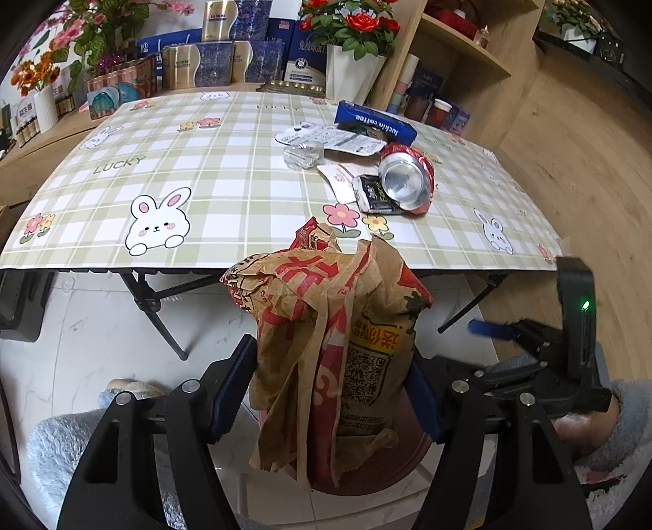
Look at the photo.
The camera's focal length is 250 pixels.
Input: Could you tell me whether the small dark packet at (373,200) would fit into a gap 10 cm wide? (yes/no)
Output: Yes
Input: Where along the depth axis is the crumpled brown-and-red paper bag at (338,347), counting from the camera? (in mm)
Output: Roughly 82 mm from the viewpoint.
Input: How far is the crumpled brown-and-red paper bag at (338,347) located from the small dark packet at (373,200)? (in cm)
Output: roughly 22.3 cm
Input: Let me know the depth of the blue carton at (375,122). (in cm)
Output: The depth is 36.3 cm.
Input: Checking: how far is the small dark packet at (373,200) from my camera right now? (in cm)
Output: Close to 27.1 cm.
